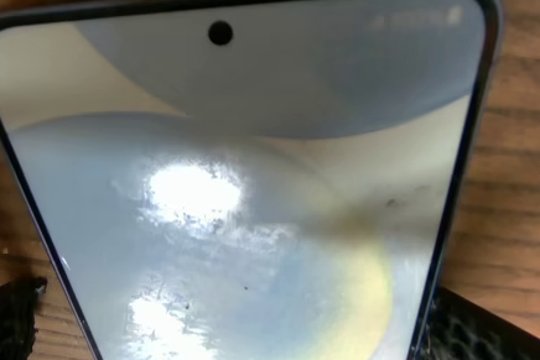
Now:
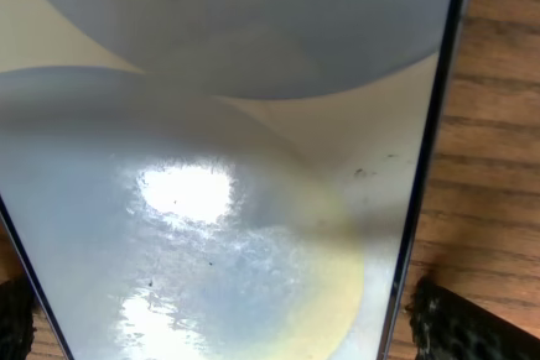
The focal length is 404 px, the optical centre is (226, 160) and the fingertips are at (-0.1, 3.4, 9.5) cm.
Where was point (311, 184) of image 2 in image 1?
[344, 213]
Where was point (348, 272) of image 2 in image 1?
[378, 296]
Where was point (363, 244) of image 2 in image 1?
[391, 264]
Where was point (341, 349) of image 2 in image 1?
out of view
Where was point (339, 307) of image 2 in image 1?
[368, 326]
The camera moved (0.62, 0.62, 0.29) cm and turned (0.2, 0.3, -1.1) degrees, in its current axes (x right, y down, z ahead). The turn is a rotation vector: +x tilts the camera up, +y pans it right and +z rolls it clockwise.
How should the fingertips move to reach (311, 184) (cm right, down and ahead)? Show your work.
Match in image 1: (344, 213)
Lens distortion: small
Without the rotation = (344, 213) rotated by (-0.2, -0.3, 1.1) degrees = (341, 217)
Disparity in y = 217 - 184 = 33 px
Pixels from centre = 217 - 160 = 57 px
Depth = (focal length * move down - pixels from centre * move ahead) / disparity = (404 * 0.62 - 57 * 0.29) / 33 = (250.48 - 16.53) / 33 = 233.95 / 33 = 7.1 cm
Right of the camera = (x - centre x) * depth / focal length = (311 - 226) * 7.1 / 404 = 1.5 cm
Down from the camera = (y - centre y) * depth / focal length = (184 - 160) * 7.1 / 404 = 0.4 cm
Offset = (right, down, depth) - fingertips = (1.5, 0.4, 7.1) - (-0.1, 3.4, 9.5) = (1.6, -3.0, -2.4) cm
Is that point where the fingertips would close? no
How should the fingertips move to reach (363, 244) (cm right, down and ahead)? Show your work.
Match in image 1: (391, 264)
Lens distortion: small
Without the rotation = (391, 264) rotated by (-0.2, -0.3, 1.1) degrees = (387, 268)
Disparity in x = 387 - 363 = 24 px
Pixels from centre = 387 - 226 = 161 px
Depth = (focal length * move right - pixels from centre * move ahead) / disparity = (404 * 0.62 - 161 * 0.29) / 24 = (250.48 - 46.69) / 24 = 203.79 / 24 = 8.5 cm
Right of the camera = (x - centre x) * depth / focal length = (363 - 226) * 8.5 / 404 = 2.9 cm
Down from the camera = (y - centre y) * depth / focal length = (244 - 160) * 8.5 / 404 = 1.8 cm
Offset = (right, down, depth) - fingertips = (2.9, 1.8, 8.5) - (-0.1, 3.4, 9.5) = (3.0, -1.6, -1.0) cm
Is that point where the fingertips would close? no
